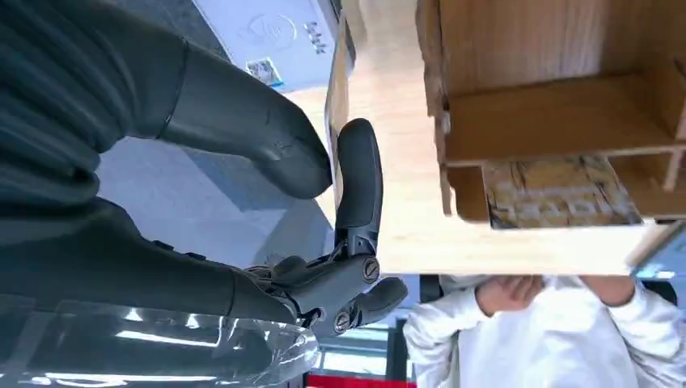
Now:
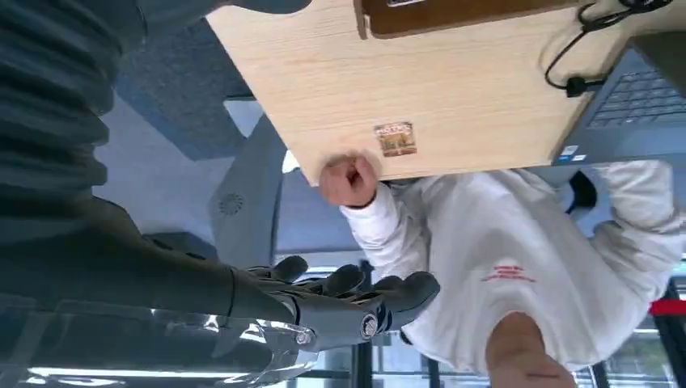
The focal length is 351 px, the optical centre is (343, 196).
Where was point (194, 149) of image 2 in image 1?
[243, 200]
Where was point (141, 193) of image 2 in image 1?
[190, 236]
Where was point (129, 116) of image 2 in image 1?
[188, 168]
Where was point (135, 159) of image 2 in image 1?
[188, 205]
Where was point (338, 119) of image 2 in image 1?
[395, 220]
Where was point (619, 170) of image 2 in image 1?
out of view
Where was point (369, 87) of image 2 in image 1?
[431, 197]
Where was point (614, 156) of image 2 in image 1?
out of view
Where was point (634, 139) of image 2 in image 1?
out of view
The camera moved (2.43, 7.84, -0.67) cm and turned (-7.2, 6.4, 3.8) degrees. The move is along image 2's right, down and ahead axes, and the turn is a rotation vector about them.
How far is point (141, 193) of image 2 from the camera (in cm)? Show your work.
Same point in image 1: (190, 236)
Lens distortion: small
With the camera's turn undone = (190, 236) rotated by (7.2, -6.4, -3.8) degrees = (144, 205)
Shift in y = 205 − 193 = 12 px
Pixels from centre = 205 − 196 = 9 px
Depth = (focal length × move down − pixels from centre × move ahead) / shift = (351 × 7.84 − 9 × (-0.67)) / 12 = (2751.84 − (-6.03)) / 12 = 2757.87 / 12 = 229.8 cm
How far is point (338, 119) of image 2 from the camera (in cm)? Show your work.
Same point in image 1: (395, 220)
Lens distortion: small
With the camera's turn undone = (395, 220) rotated by (7.2, -6.4, -3.8) degrees = (355, 174)
Shift in y = 174 − 119 = 55 px
Pixels from centre = 174 − 196 = -22 px
Depth = (focal length × move down − pixels from centre × move ahead) / shift = (351 × 7.84 − (-22) × (-0.67)) / 55 = (2751.84 − 14.74) / 55 = 2737.1 / 55 = 49.8 cm
